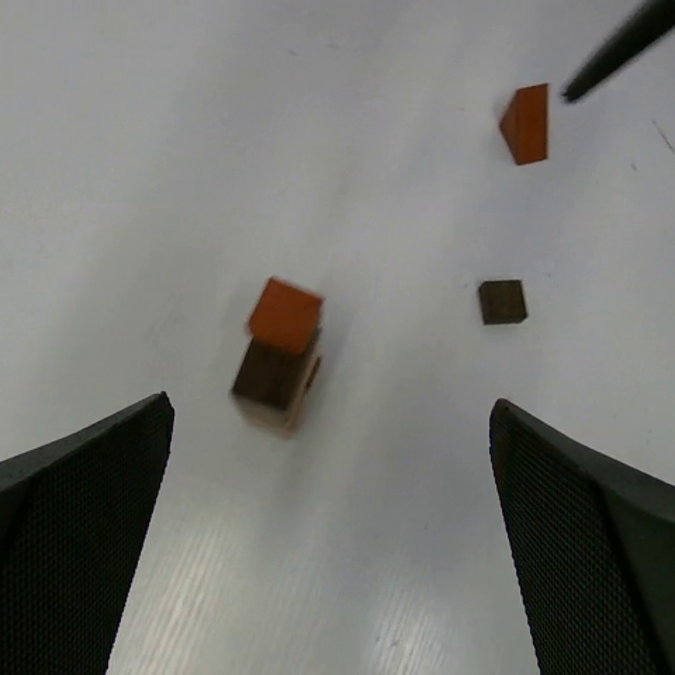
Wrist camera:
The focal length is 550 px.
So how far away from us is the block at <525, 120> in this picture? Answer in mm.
439 mm
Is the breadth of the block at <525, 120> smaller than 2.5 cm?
No
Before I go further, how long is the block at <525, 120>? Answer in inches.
2.2 in
